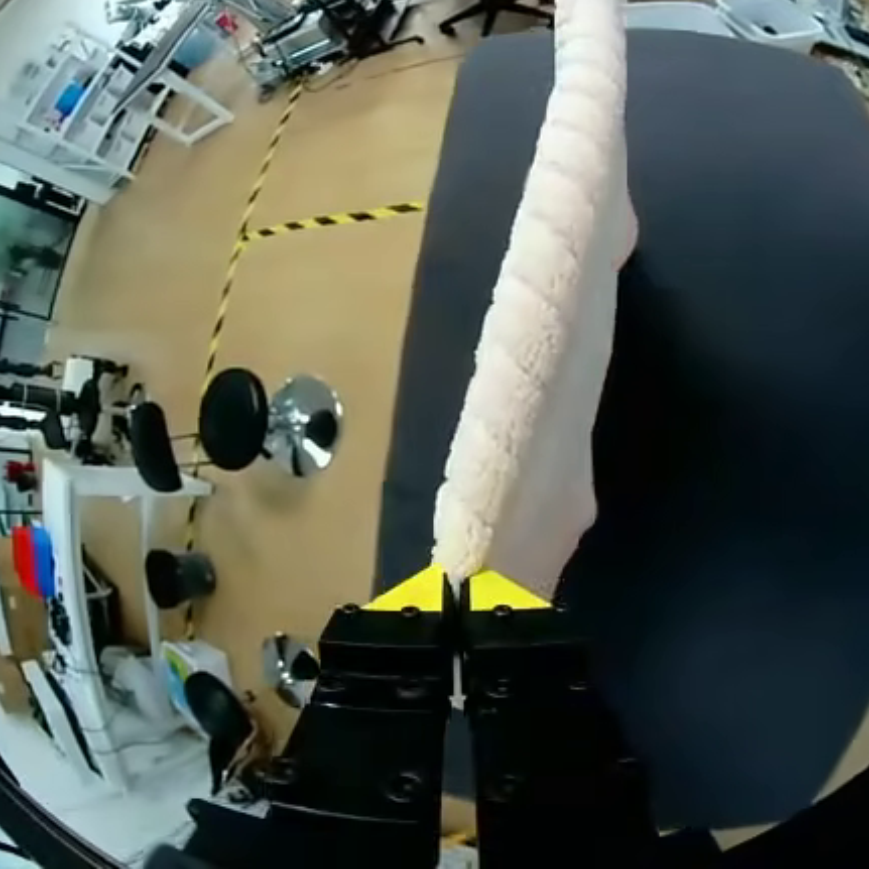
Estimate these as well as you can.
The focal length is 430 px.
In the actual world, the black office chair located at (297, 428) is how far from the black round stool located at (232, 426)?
12.3 inches.

